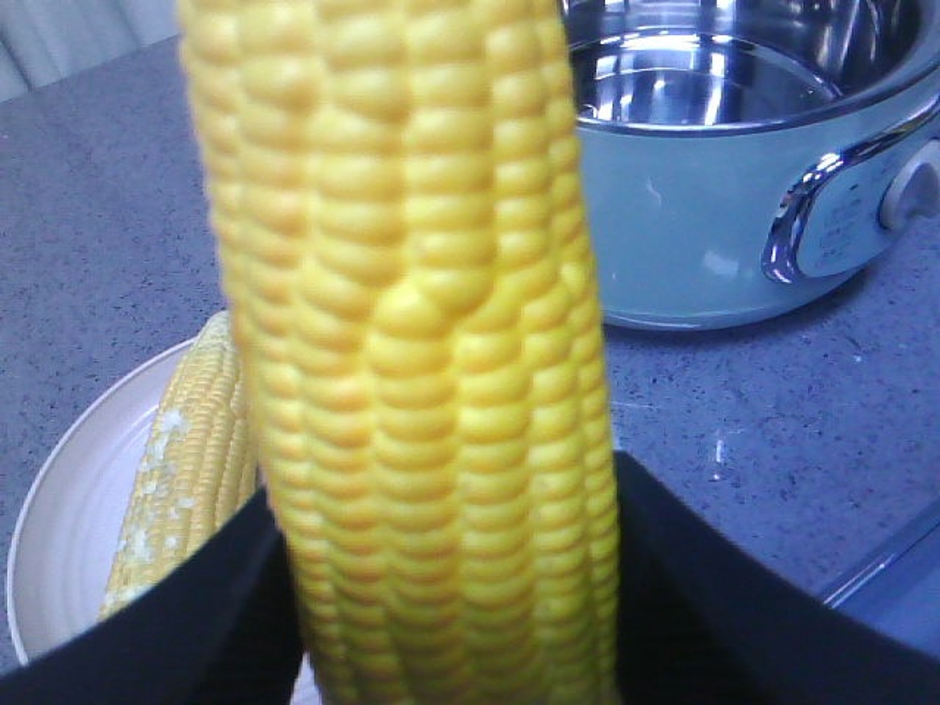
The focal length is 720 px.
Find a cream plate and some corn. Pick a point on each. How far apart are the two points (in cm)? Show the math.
Cream plate: pixel (69, 520), depth ≈ 32.7 cm
Corn: pixel (389, 146), depth ≈ 7.1 cm
Gap across the image ≈ 19.6 cm
Depth gap = 32.7 − 7.1 = 25.6 cm
Total distance = √(gap across the image² + depth gap²) = √(19.6² + 25.6²) = 32.2 cm
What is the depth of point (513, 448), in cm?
8.2
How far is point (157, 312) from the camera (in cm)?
42.5
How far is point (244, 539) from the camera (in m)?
0.087
